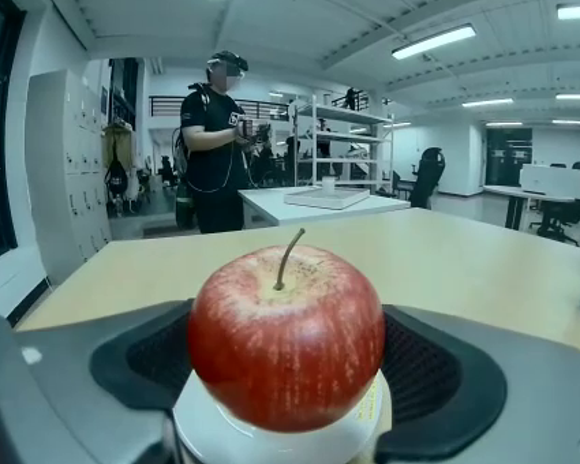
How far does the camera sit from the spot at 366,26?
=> Looks like 6.3 feet.
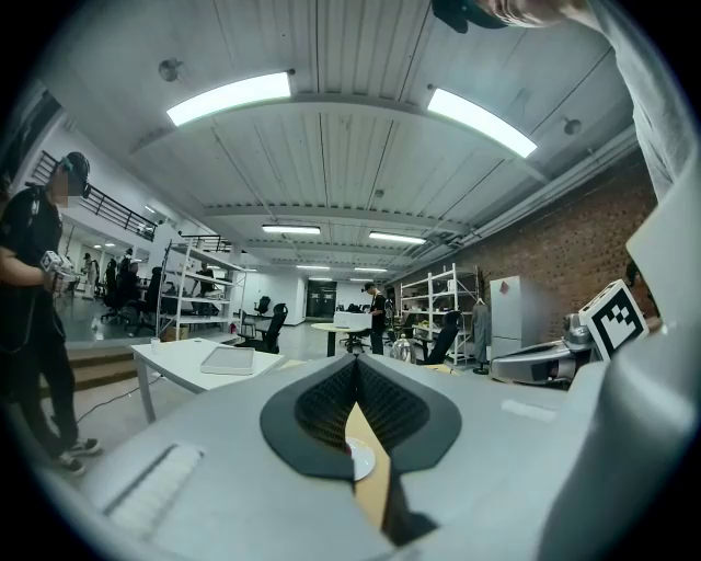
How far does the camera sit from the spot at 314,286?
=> Looks like 18.2 feet.
